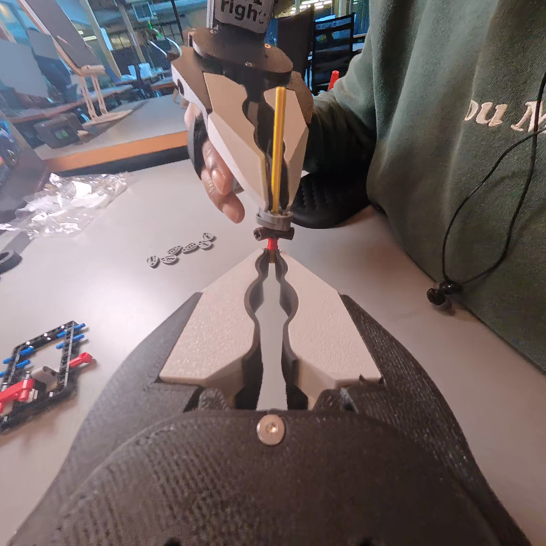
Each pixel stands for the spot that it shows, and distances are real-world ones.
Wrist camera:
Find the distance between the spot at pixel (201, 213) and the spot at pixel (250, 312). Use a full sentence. The estimated distance from the spot at pixel (250, 312) to the spot at pixel (201, 213) is 13.8 inches.
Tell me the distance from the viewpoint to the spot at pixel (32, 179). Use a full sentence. Along the camera's viewing axis, the spot at pixel (32, 179) is 19.7 inches out.
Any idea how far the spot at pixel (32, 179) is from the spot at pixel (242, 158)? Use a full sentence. The vector from the spot at pixel (32, 179) to the spot at pixel (242, 158) has a length of 25.5 inches.
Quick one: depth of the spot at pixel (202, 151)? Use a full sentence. Along the camera's viewing axis, the spot at pixel (202, 151) is 6.5 inches out.
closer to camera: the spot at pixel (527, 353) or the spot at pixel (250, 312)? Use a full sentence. Between the spot at pixel (527, 353) and the spot at pixel (250, 312), the one that comes first in depth is the spot at pixel (250, 312).
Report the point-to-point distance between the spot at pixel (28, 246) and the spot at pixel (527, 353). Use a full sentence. The distance from the spot at pixel (28, 246) to the spot at pixel (527, 353) is 25.8 inches.
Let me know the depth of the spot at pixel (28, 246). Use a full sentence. The spot at pixel (28, 246) appears at a camera distance of 15.6 inches.
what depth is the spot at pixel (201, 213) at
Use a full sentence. Relative to the camera, the spot at pixel (201, 213) sits at a depth of 15.6 inches.
